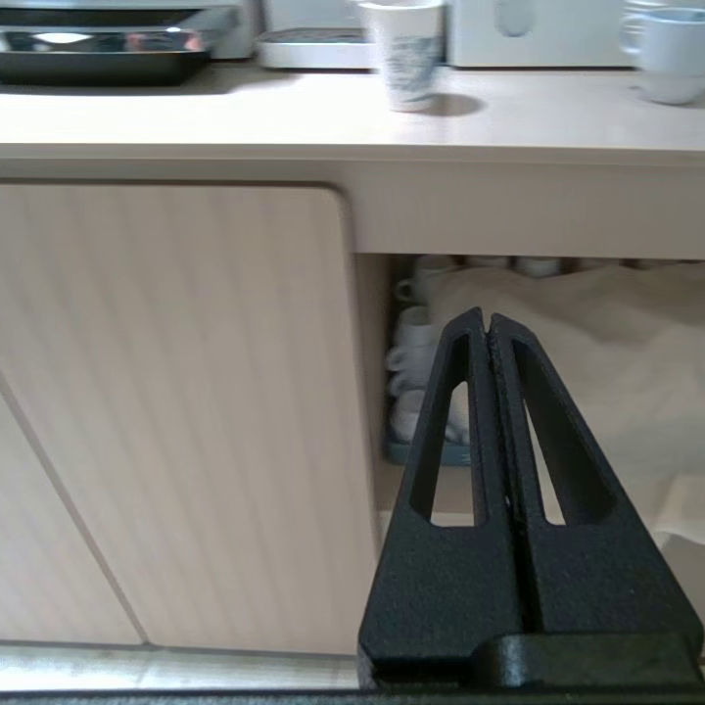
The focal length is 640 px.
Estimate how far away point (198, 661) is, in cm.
107.0
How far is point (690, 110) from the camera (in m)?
0.607
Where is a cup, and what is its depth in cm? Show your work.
Pixel: (411, 67)
Edge pixels: (371, 55), (440, 55)
Span in pixels = 440 - 371 = 69 px
Physical span: about 6.1 cm
Distance from the camera = focal length * physical span / span in pixels = 640 * 6.1 / 69 = 56.6 cm
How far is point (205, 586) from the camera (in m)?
0.940
